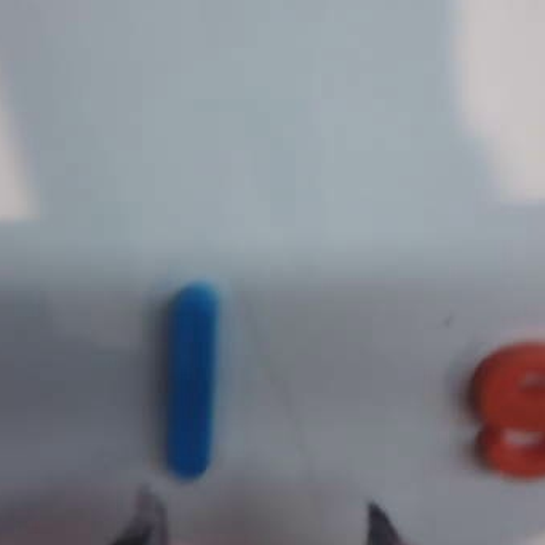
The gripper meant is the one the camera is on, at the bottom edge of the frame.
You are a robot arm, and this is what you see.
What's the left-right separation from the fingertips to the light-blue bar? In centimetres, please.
1.5 cm left.
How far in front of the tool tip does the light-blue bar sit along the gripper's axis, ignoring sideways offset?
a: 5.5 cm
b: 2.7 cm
b
